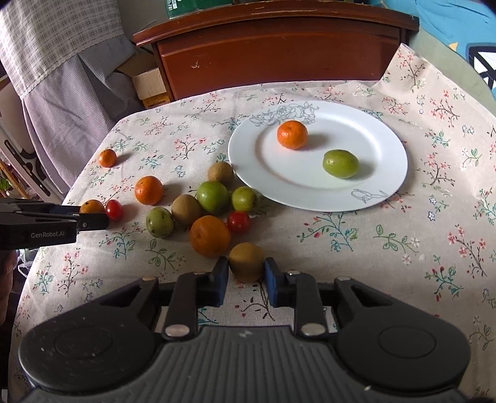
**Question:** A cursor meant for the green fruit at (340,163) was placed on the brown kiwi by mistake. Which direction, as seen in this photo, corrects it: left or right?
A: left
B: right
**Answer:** B

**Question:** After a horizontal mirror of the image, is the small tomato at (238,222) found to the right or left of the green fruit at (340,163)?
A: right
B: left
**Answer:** A

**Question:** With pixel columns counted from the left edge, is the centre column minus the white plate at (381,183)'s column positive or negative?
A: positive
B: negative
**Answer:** B

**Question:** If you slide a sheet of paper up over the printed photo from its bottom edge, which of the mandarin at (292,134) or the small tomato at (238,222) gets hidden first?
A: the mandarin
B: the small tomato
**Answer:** B

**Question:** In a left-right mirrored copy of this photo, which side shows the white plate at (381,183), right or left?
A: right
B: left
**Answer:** B

